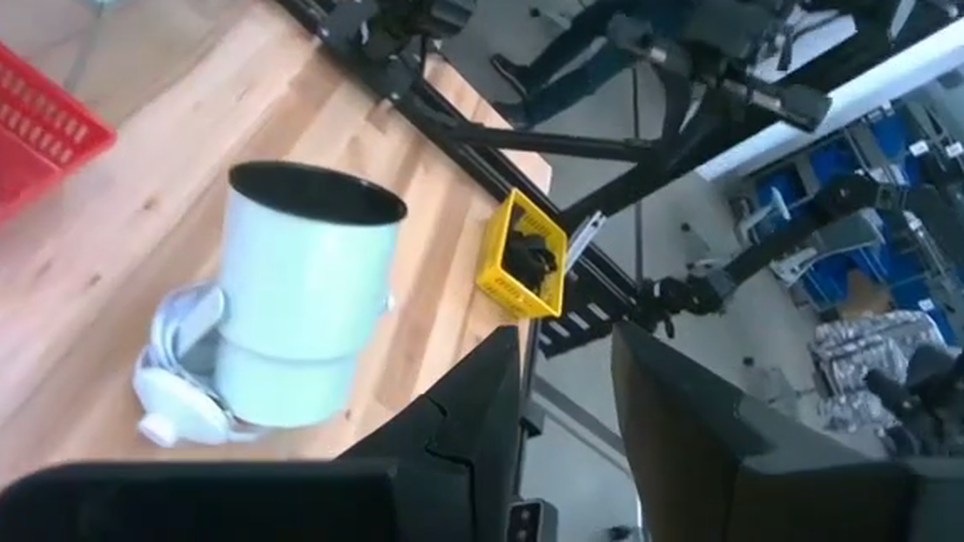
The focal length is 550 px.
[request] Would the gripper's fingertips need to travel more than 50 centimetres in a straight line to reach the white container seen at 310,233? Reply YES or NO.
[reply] NO
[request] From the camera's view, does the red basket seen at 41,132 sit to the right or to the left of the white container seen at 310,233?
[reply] Left
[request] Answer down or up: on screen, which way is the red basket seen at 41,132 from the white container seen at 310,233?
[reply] Up
